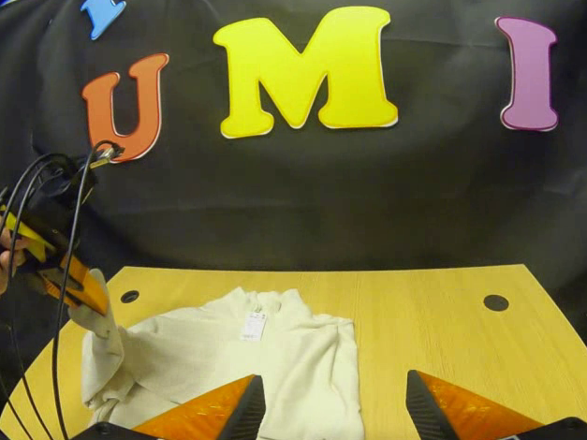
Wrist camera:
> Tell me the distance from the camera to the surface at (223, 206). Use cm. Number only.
68.2
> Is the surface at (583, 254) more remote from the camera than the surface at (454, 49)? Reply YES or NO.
YES.
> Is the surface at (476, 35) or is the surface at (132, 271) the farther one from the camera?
surface at (132, 271)
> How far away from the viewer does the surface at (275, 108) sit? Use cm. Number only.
56.8
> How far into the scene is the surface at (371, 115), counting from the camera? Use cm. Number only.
53.6
